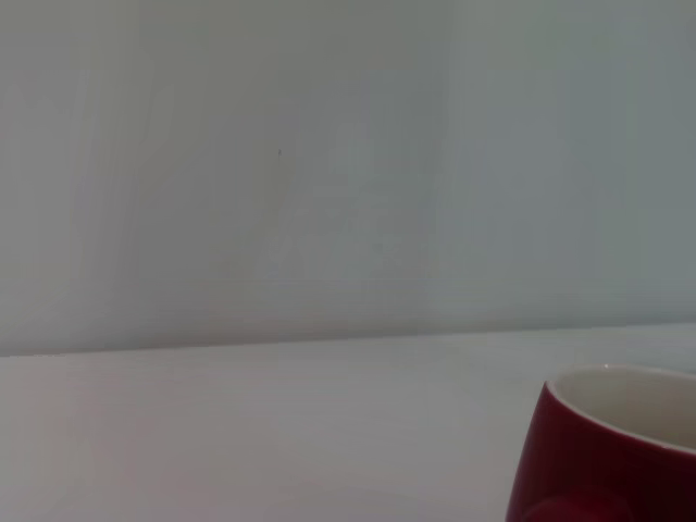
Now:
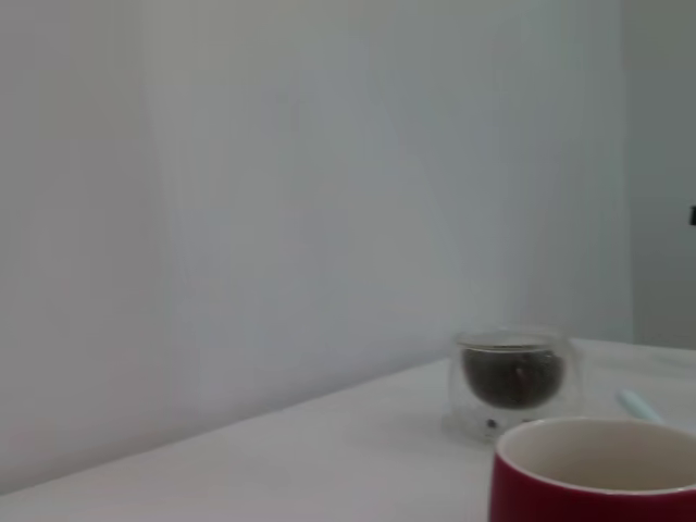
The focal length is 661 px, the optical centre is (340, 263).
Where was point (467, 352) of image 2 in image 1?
out of view
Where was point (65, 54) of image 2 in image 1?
out of view
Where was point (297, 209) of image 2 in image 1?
[567, 139]
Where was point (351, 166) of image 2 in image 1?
[633, 103]
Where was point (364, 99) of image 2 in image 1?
[663, 33]
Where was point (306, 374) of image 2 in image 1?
[539, 305]
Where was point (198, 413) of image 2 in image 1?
[435, 315]
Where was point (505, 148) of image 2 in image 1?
out of view
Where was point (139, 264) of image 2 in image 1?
[412, 167]
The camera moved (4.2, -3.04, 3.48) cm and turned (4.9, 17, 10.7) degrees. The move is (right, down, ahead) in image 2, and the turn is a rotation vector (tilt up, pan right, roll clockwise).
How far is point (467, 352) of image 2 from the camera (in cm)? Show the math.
Match in image 1: out of view, so can't triangulate
Depth by eye ≈ 50.6 cm
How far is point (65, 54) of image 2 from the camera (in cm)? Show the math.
Match in image 1: out of view, so can't triangulate
Depth by eye ≈ 49.3 cm
